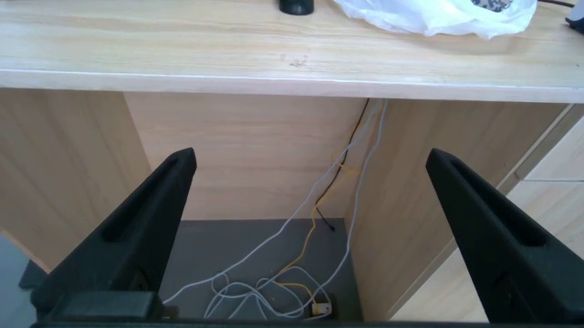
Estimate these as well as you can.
Tell me the distance between the camera and the shopping bag at [429, 14]. In centimeters, please. A rough figure will do.
35 centimetres or so.
Could you check which is nearer to the camera, the spot at pixel [225, 203] or the spot at pixel [135, 76]?
The spot at pixel [135, 76], it seems.
camera to the spot at pixel [72, 206] distance pls
In centimeters, please. A rough figure will do.
Approximately 59 centimetres.
i need the depth for the spot at pixel [355, 230]
In centimeters, please. A rough figure will do.
Approximately 111 centimetres.
how about the spot at pixel [141, 262], is it farther than 4 centimetres from the camera
Answer yes or no.
Yes
From the camera, how far is the spot at pixel [462, 64]? In centimeters, please. A rough figure will do.
Roughly 34 centimetres from the viewpoint.
How far is the spot at pixel [516, 145] from where the picture was taken? In centimeters, please. A rough figure will do.
42 centimetres or so.
